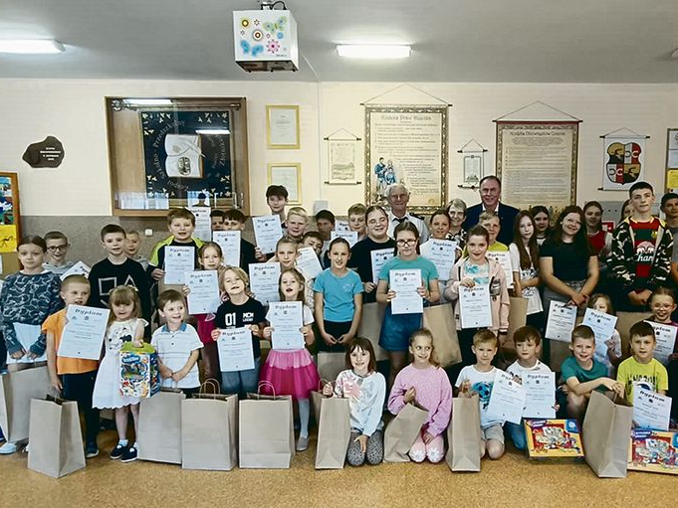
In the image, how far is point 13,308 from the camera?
3.22m

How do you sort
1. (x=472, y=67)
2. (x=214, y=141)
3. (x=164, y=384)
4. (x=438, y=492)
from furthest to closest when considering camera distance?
(x=214, y=141) > (x=472, y=67) > (x=164, y=384) > (x=438, y=492)

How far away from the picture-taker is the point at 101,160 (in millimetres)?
5426

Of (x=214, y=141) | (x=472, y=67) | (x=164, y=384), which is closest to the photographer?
(x=164, y=384)

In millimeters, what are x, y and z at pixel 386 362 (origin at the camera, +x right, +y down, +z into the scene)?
(329, 720, 3312)

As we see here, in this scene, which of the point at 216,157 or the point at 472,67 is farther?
the point at 216,157

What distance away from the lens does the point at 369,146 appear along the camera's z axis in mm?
5187

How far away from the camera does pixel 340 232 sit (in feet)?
12.5

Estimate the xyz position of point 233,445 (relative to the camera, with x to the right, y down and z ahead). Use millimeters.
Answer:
(-562, 1052, 2832)

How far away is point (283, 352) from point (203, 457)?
0.69 meters

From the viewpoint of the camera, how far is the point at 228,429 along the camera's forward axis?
278 centimetres

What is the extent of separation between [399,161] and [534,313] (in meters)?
2.32

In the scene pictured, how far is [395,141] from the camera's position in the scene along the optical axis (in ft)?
16.9

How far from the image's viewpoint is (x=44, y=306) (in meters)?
3.23

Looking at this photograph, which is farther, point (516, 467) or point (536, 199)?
point (536, 199)

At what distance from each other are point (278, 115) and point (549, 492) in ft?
13.8

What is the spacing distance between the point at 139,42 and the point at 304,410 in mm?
3089

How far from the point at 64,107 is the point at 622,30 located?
518cm

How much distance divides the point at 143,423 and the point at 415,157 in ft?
11.5

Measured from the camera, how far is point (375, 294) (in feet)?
10.8

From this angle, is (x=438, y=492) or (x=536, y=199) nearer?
(x=438, y=492)

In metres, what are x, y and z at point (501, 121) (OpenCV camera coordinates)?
(1.69, -1.37, 5.02)

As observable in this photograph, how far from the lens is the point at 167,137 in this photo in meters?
5.27
